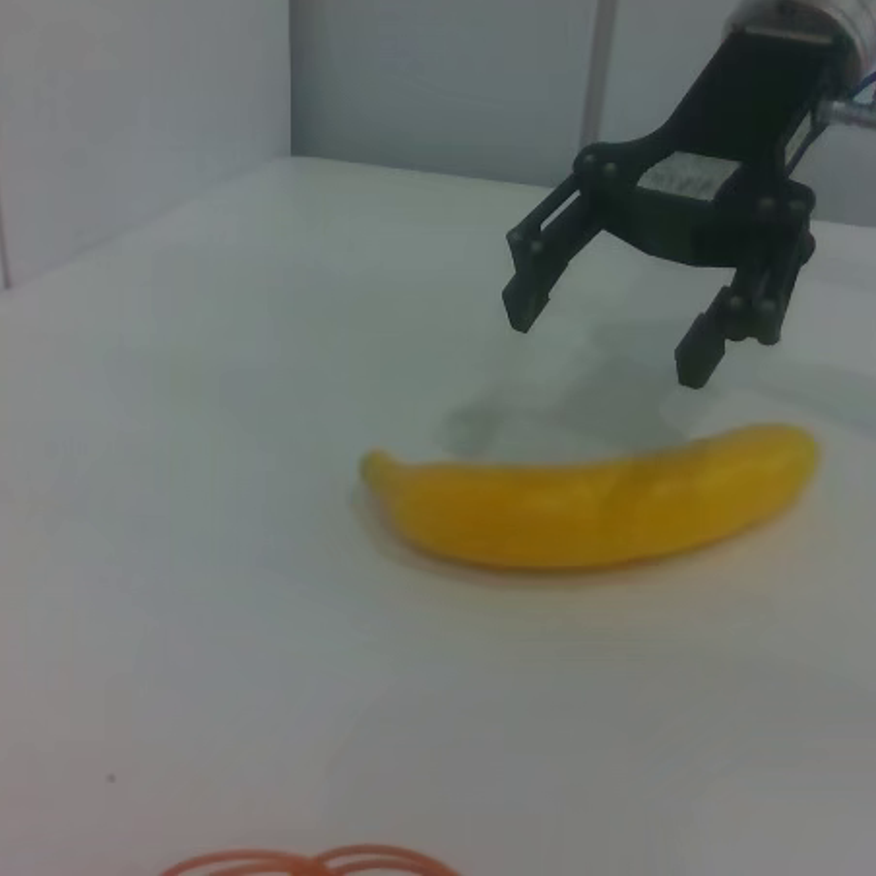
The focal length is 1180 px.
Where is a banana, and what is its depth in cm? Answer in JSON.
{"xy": [595, 502], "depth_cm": 40.7}
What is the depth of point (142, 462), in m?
0.482
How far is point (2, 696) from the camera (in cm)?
35.5
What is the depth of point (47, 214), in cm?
65.8
